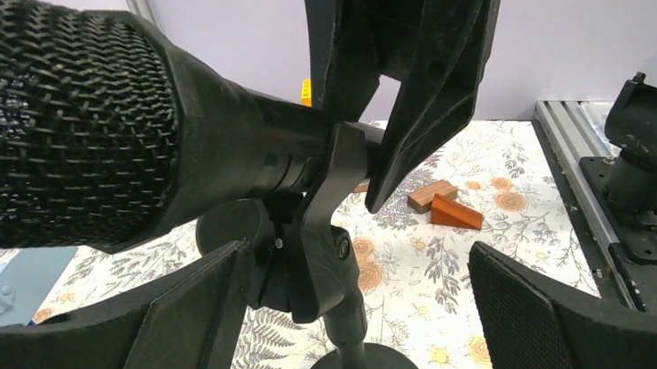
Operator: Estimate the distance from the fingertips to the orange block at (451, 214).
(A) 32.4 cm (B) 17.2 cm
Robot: A
